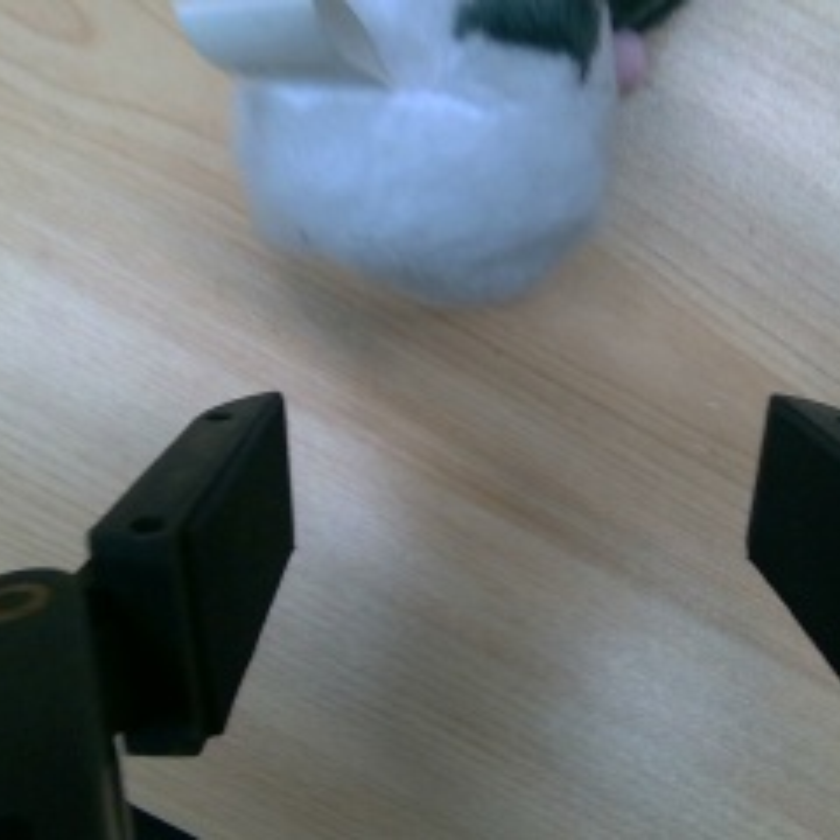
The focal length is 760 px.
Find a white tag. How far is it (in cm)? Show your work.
Pixel: (267, 40)
Edge pixels: (194, 42), (372, 42)
Size in the image = 372 - 194 = 178 px
True size ≈ 2.0 cm
Depth = focal length · true size / size in the image = 760 · 2.0 / 178 = 8.5 cm
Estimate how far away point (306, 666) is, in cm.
15.2
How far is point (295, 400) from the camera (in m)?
0.145
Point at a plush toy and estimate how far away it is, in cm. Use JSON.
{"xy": [421, 106], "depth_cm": 8.8}
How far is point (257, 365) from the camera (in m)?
0.145
